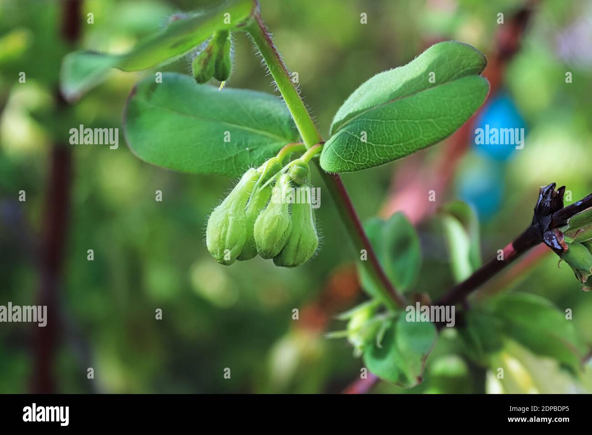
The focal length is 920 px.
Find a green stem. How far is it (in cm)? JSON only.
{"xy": [328, 180], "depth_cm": 15.8}
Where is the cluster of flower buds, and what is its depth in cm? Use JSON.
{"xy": [264, 217], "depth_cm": 14.8}
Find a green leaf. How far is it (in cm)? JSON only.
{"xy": [204, 126], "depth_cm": 17.2}
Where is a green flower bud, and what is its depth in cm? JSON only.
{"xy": [230, 222], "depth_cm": 15.1}
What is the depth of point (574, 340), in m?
0.18
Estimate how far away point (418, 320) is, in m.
0.17
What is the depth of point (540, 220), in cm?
15.4
